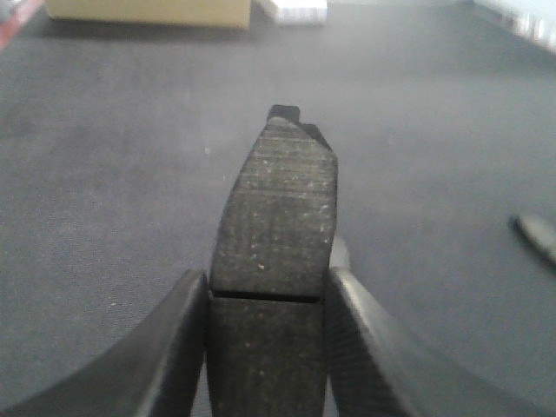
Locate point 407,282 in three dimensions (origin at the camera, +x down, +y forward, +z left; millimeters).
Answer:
(93, 430, -140)

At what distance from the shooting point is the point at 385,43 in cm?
101.2

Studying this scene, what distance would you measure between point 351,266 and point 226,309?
0.340 m

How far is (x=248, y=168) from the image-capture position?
134 millimetres

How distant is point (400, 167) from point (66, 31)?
0.767 m

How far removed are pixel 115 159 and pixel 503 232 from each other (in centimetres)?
48.7

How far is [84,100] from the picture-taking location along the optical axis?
0.689m

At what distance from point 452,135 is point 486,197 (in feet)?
0.523

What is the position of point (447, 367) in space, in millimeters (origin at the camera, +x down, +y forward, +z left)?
(32, 77, -32)

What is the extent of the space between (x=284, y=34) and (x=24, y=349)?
2.848 feet

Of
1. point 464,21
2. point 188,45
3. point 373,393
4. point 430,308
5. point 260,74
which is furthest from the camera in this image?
point 464,21

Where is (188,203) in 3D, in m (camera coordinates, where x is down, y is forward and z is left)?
(0.016, 0.505, 0.092)

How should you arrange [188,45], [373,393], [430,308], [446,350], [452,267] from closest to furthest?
[373,393], [446,350], [430,308], [452,267], [188,45]

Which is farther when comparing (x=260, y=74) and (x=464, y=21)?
(x=464, y=21)

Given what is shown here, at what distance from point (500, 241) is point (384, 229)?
131mm

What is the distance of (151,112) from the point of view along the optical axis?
0.672 meters

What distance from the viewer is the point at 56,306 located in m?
0.384

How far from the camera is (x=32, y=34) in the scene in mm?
904

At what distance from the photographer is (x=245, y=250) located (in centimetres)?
12.6

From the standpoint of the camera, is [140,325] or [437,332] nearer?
[140,325]

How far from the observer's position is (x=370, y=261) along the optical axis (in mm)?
450

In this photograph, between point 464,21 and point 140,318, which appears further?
point 464,21

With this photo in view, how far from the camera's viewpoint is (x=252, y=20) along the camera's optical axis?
1.081 m
